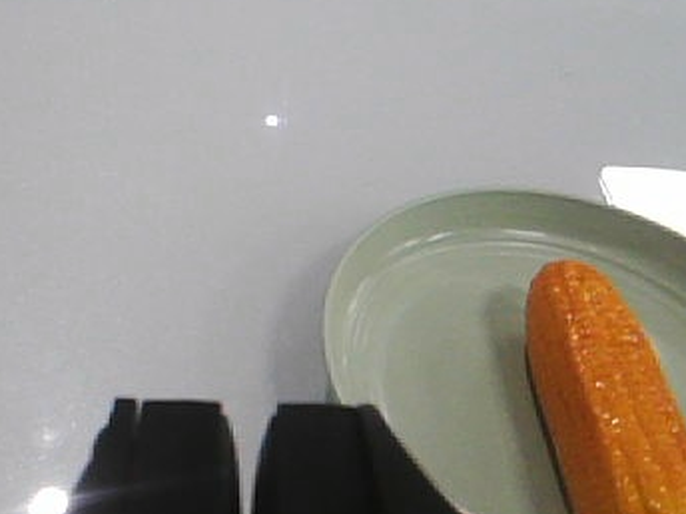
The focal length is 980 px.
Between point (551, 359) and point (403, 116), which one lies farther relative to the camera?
point (403, 116)

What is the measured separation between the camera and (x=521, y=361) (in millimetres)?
405

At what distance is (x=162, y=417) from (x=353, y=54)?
48.0 cm

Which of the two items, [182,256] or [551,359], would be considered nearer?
[551,359]

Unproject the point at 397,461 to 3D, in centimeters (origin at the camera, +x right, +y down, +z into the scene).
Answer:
(0.5, 2.1, 10.0)

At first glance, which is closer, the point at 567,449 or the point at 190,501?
the point at 190,501

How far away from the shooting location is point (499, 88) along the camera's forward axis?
56.4 cm

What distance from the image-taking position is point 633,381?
1.160ft

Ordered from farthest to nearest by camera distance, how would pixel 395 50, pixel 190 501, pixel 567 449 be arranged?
1. pixel 395 50
2. pixel 567 449
3. pixel 190 501

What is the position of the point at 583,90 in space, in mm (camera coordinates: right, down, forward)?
(136, -95, 577)

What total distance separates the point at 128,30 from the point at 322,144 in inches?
5.54

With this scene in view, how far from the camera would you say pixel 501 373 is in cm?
39.9

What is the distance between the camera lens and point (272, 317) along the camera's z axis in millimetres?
407

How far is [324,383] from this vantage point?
38.7cm

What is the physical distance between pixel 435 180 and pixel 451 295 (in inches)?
3.54

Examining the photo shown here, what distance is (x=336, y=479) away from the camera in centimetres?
10.0

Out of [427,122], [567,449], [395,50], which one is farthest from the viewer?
[395,50]

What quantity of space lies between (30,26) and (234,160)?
0.516 ft

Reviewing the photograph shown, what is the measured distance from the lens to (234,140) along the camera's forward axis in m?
0.492

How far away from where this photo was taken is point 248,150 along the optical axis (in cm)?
48.7

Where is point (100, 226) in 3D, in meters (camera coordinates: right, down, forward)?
(-0.109, -0.014, 0.430)

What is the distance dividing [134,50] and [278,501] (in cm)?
47.3

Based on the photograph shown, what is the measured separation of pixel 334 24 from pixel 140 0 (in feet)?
0.383
